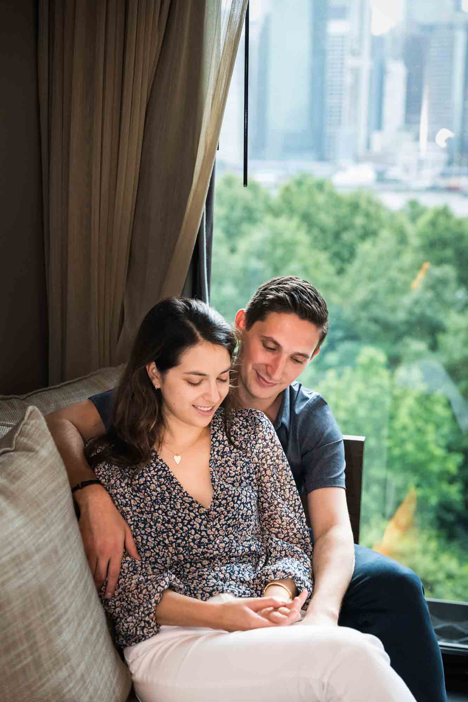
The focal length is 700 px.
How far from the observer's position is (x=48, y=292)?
224cm

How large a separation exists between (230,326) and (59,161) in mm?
995

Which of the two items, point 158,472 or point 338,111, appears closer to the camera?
point 158,472

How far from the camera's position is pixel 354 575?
1.57 meters

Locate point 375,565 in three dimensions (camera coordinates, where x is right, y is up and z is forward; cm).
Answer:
(32, -48, 157)

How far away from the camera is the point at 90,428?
1.60 metres

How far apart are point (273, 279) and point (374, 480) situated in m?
0.93

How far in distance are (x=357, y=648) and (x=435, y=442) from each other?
121cm

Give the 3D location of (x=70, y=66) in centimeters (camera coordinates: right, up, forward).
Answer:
(-49, 86, 211)

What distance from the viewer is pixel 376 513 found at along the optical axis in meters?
2.39

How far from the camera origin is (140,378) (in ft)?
4.91

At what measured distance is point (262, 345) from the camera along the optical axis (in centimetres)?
171

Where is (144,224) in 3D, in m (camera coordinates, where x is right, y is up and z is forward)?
(-0.28, 0.40, 2.20)

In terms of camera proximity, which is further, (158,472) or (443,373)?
(443,373)

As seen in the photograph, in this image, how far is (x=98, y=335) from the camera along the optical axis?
2.23 m

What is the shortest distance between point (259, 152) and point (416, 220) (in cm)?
56

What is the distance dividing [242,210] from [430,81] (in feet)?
2.33

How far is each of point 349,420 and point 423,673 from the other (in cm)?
102

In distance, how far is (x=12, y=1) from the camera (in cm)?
200

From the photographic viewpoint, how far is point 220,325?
1.47 metres

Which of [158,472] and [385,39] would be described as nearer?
[158,472]
